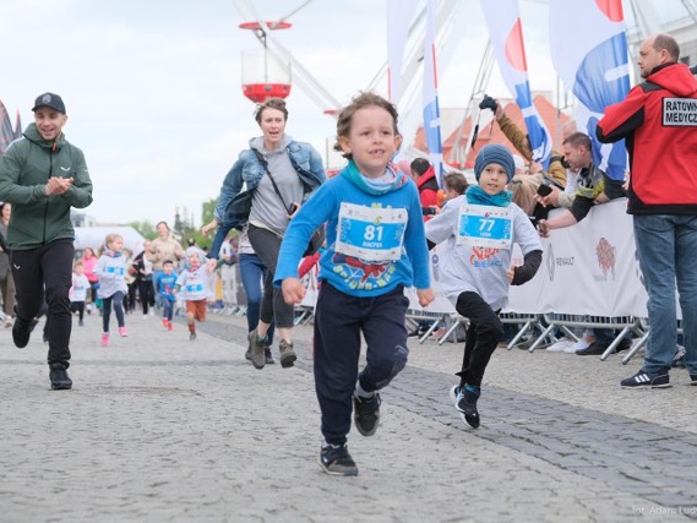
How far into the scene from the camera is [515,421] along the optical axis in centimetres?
756

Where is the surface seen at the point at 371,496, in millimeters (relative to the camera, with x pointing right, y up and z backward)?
(85, -859, -5172)

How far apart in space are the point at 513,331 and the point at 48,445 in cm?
899

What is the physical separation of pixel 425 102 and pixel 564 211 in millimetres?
6134

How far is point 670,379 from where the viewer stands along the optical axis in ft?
32.4

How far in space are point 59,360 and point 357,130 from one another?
4.76 m

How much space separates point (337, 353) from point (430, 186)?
10455 millimetres

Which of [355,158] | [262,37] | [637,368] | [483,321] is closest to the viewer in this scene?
[355,158]

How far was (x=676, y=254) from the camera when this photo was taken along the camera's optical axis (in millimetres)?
9373

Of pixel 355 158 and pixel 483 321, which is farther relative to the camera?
pixel 483 321

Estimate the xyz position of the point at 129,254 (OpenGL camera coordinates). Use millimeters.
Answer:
(-6115, 205, -39530)

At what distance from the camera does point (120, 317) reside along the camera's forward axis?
784 inches

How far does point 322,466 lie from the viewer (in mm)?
5762

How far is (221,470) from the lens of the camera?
5784 millimetres

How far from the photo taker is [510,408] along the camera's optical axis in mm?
8308

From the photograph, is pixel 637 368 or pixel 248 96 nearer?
pixel 637 368

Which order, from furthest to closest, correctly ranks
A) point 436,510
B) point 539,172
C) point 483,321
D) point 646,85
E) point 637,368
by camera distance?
point 539,172 > point 637,368 > point 646,85 > point 483,321 > point 436,510

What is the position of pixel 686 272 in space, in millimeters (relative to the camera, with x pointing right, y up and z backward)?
(2225, -73, -9310)

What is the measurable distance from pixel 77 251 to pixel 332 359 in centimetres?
6958

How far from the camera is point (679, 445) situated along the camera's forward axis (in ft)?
21.1

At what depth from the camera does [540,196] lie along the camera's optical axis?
12.9 m

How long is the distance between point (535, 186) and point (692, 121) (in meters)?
4.15

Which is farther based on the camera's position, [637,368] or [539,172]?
[539,172]
